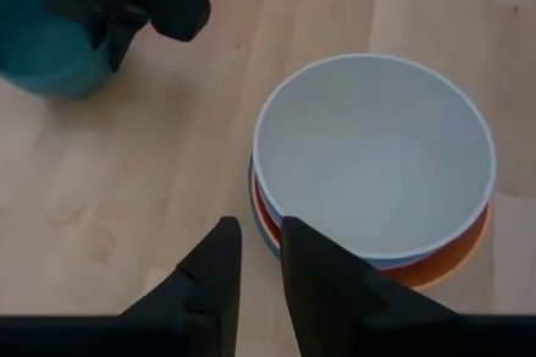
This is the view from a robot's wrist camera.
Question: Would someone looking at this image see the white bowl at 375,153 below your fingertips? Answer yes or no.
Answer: No.

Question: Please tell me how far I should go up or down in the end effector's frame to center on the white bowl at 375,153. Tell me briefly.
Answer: Go 1.1 inches down.

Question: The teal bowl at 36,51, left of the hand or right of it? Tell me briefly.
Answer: Looks like left.

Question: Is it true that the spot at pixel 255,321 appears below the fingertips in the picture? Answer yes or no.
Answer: Yes.

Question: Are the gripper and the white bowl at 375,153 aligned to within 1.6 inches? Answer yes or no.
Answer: no

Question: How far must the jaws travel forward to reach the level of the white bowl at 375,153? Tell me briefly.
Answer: That'd be 6.5 inches.

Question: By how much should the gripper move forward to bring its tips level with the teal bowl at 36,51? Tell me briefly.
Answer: Looks like 14.7 inches.

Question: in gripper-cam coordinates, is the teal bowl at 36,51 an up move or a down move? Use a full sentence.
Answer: Shift up, then it points at the teal bowl at 36,51.

